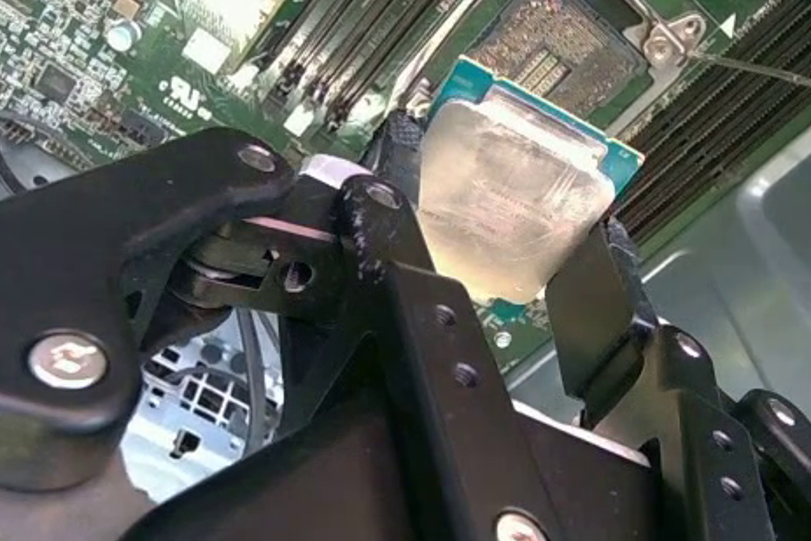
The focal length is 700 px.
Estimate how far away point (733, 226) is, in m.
0.27
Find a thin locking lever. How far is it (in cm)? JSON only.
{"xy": [771, 72], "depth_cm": 24.4}
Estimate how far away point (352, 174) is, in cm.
11.8
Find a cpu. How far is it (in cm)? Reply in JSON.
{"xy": [512, 189], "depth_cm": 14.4}
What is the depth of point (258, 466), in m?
0.07
